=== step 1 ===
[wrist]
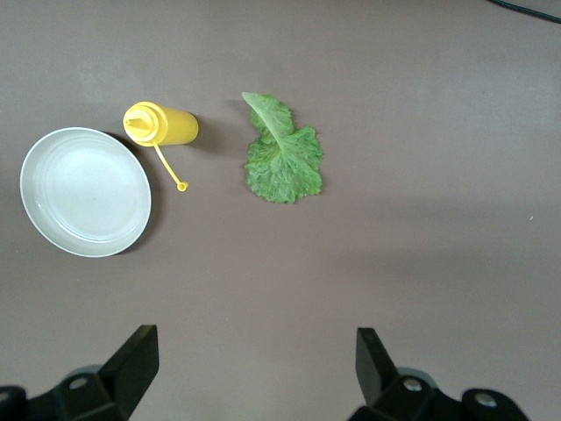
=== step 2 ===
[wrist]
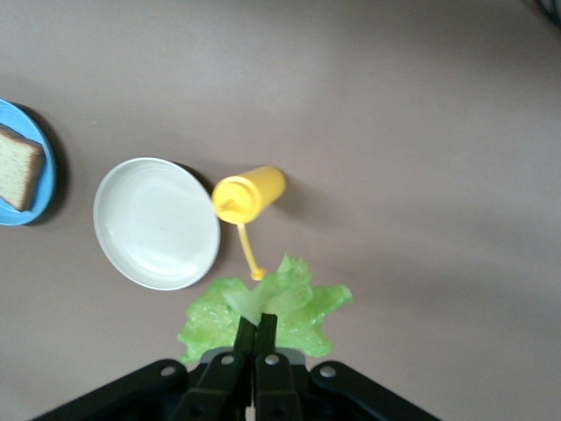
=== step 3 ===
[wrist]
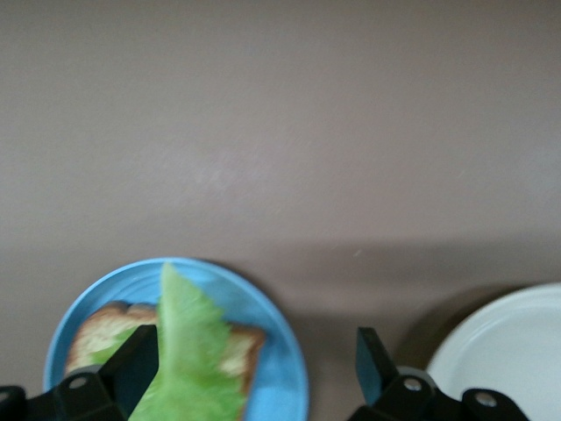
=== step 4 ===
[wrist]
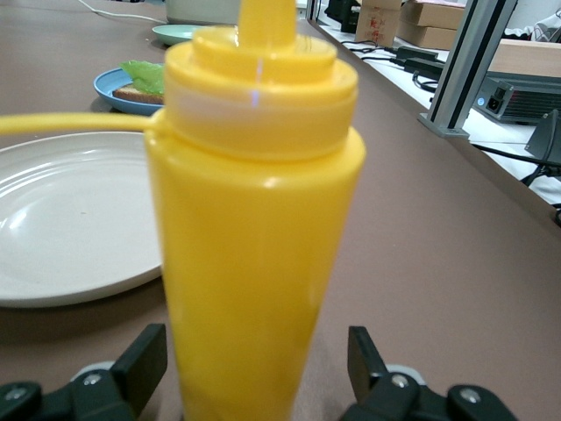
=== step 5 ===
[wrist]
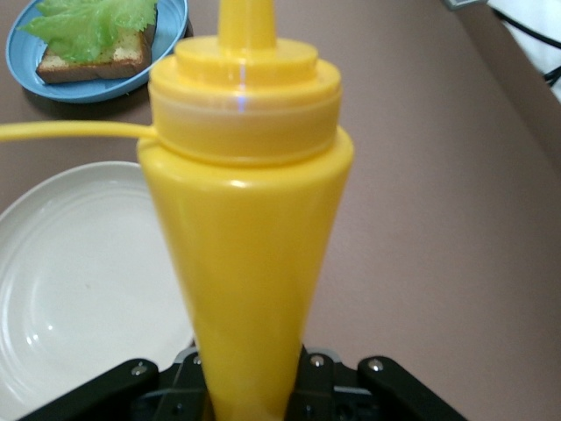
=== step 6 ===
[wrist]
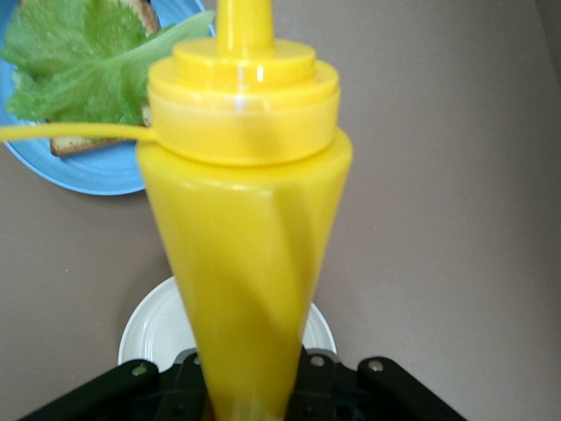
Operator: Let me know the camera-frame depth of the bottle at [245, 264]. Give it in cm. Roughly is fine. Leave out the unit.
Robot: 7
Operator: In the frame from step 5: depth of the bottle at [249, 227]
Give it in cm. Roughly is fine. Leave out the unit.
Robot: 7
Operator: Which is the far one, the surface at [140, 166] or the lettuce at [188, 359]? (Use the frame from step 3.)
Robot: surface at [140, 166]
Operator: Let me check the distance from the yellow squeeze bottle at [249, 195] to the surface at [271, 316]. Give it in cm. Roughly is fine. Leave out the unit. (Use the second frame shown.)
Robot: 18
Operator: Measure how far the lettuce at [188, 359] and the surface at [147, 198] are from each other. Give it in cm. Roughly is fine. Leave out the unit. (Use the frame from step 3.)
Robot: 13
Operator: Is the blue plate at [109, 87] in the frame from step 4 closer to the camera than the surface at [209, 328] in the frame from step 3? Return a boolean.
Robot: False
